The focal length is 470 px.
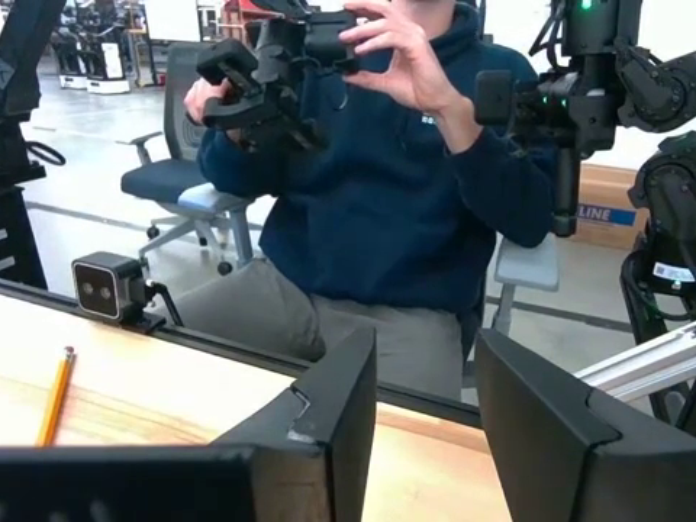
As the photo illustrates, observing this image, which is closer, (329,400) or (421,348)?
(329,400)

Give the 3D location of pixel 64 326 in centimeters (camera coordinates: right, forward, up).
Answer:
(-25.7, 44.4, -6.0)

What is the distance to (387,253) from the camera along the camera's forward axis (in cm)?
57.9

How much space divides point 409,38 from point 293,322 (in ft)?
1.206

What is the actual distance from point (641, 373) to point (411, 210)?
0.357m

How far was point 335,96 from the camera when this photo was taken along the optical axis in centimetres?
56.4

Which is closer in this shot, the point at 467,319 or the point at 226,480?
the point at 226,480

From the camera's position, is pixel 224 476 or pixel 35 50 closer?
pixel 224 476

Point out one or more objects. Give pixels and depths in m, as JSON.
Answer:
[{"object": "person", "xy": [395, 189], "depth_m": 0.565}]

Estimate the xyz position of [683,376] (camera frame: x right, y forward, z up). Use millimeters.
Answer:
(178, 234, -61)

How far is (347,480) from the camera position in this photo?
0.070m

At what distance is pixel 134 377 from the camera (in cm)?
38.8

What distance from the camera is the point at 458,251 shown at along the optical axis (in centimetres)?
58.0

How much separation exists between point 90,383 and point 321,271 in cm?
29.9

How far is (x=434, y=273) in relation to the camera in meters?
0.582

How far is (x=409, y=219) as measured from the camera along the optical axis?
0.567m

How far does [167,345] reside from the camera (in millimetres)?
423

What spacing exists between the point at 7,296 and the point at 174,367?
22.7 centimetres
